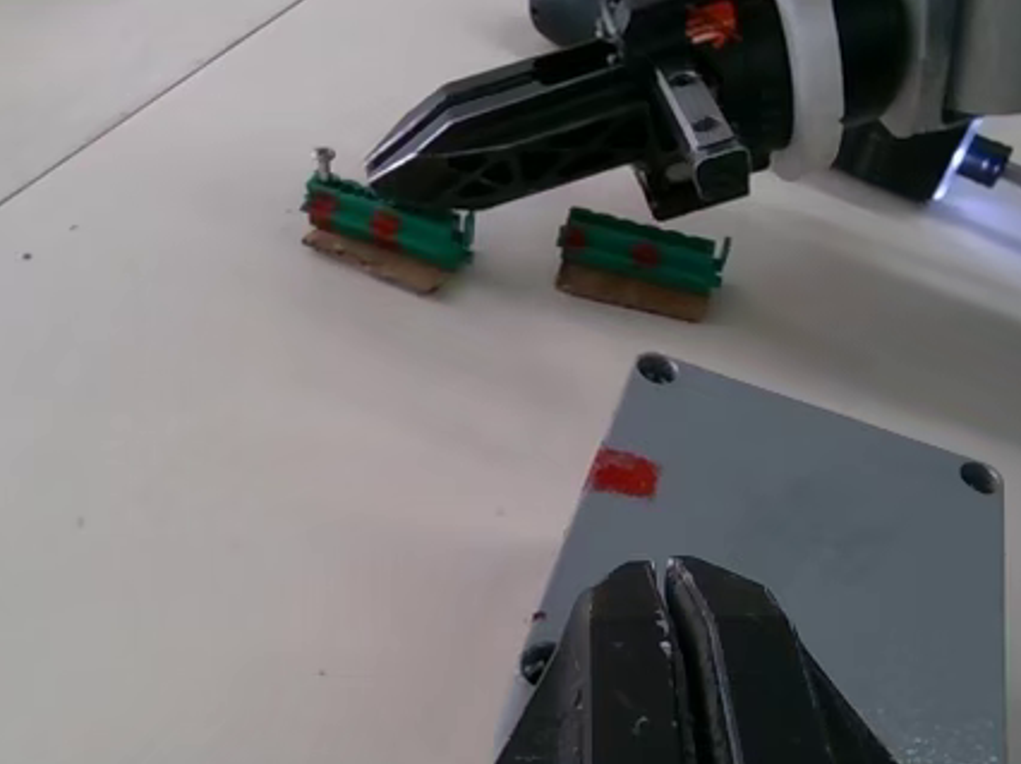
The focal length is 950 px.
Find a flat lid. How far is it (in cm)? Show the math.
Pixel: (811, 542)
Opposite edges: (578, 496), (1005, 681)
Span in pixels = √((1005 − 578)² + (681 − 496)²) = 465 px
True span ≈ 7.1 cm
Distance = focal length × true span ÷ span in pixels = 950 × 7.1 ÷ 465 = 14.5 cm
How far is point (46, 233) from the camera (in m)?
0.253
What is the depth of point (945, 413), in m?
0.270
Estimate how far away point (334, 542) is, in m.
0.206
